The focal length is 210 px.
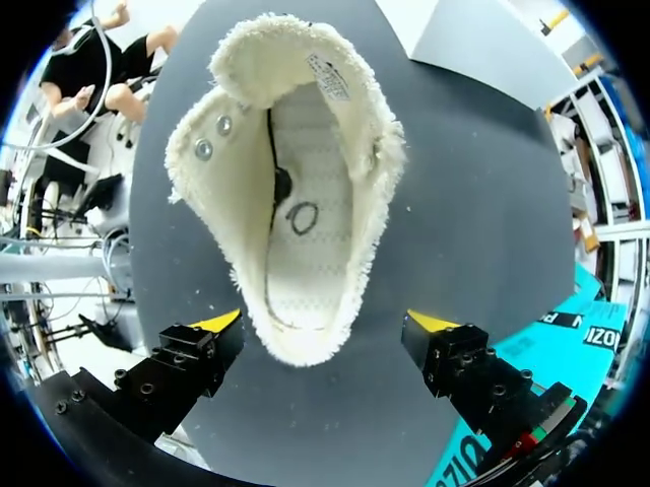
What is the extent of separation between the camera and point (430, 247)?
0.172m

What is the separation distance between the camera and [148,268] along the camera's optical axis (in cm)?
16.0

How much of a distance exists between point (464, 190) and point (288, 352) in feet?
0.680

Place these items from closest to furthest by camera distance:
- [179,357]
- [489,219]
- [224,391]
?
[179,357], [224,391], [489,219]

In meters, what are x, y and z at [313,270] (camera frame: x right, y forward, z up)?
(-0.009, 0.155, -0.022)

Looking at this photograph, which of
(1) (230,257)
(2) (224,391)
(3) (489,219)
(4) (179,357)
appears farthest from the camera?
(3) (489,219)

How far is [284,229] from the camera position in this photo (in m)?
0.155

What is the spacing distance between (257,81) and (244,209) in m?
0.072

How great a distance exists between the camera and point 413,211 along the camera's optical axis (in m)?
0.173

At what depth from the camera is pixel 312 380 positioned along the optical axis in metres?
0.160

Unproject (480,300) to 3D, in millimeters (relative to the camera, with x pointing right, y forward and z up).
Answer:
(157, 170, -61)

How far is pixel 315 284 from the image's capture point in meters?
0.154

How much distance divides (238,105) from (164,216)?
0.457 feet

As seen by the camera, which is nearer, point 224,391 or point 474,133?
point 224,391

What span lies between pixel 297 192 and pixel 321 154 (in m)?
0.038

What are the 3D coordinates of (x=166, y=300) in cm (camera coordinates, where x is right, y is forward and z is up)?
(-15.2, 15.9, -5.8)

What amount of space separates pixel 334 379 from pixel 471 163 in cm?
25.1

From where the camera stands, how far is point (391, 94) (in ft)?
0.579

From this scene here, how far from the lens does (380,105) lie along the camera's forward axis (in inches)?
2.54

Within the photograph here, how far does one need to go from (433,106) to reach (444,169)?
0.258 feet

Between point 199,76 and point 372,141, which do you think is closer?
point 372,141

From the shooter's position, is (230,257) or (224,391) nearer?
(230,257)

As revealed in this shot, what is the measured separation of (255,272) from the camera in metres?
0.128
